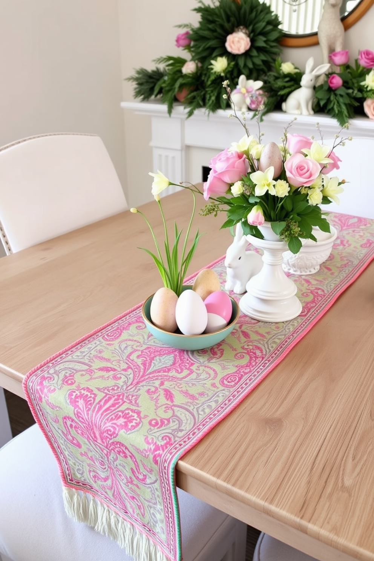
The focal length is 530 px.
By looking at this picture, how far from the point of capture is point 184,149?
2.78 meters

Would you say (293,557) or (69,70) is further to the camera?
(69,70)

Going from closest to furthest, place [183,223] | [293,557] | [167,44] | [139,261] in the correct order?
1. [293,557]
2. [139,261]
3. [183,223]
4. [167,44]

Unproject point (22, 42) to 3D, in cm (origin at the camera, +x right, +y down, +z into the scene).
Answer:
(-76, -110, 243)

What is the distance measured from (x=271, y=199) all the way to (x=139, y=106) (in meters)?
1.91

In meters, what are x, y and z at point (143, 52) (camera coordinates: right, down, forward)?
(-0.24, -1.25, 2.87)

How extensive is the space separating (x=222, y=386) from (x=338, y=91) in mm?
1674

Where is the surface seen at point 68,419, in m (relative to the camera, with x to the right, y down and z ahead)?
(-0.18, 0.22, 0.82)

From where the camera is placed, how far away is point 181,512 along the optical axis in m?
0.92

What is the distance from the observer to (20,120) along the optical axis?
2.52 m

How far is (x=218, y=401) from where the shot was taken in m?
0.80

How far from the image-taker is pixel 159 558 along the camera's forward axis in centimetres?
82

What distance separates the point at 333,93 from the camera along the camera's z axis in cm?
214

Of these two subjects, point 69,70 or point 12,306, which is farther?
point 69,70

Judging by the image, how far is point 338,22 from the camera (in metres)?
2.19

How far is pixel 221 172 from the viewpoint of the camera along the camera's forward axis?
943 mm

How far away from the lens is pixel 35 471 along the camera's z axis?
3.32 feet

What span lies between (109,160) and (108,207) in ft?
0.56

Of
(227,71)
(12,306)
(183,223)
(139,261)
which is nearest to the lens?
(12,306)

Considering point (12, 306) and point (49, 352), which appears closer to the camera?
point (49, 352)

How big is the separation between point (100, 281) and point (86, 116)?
74.9 inches

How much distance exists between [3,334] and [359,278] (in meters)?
0.79

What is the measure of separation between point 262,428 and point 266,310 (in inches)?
12.6
